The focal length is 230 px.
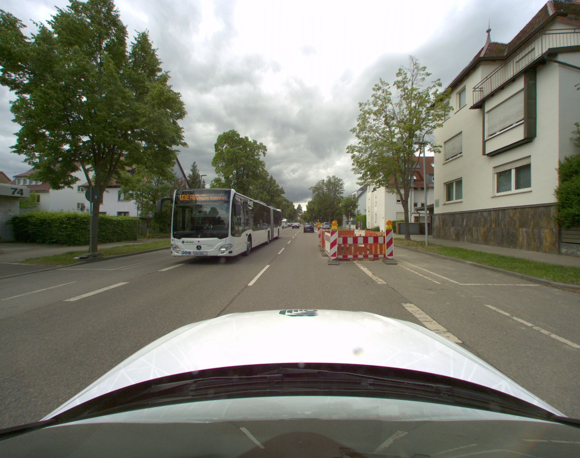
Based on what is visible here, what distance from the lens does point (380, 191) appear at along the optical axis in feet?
118

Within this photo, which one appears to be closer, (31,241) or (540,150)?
(540,150)

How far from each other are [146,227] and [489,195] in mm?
28246

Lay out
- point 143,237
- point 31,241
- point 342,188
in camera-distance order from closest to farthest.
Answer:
1. point 31,241
2. point 143,237
3. point 342,188

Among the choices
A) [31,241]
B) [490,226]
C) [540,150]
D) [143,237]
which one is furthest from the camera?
[143,237]

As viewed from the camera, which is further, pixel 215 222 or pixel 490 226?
pixel 490 226

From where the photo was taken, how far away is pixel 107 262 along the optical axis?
10054 mm

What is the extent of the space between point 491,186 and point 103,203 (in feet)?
139

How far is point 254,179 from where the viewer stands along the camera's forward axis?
112 feet

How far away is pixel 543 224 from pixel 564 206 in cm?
114

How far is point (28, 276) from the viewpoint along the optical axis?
292 inches

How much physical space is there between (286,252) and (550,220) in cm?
1154

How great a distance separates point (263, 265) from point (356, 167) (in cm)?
1090

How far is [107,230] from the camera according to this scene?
16.0 metres

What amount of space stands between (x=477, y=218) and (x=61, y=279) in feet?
63.0

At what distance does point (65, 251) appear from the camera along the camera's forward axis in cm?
1243

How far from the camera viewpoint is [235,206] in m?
9.60

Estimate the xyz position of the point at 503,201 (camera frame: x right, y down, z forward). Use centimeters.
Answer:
(1118, -145, 1193)

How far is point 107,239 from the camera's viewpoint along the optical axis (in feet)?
53.6

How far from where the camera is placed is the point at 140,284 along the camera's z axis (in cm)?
620

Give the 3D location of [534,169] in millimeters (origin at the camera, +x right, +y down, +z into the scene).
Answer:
(10997, -2634, 10195)

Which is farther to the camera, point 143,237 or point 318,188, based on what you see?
point 318,188

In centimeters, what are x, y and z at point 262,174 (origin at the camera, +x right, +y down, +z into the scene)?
(-389, -786, 3365)
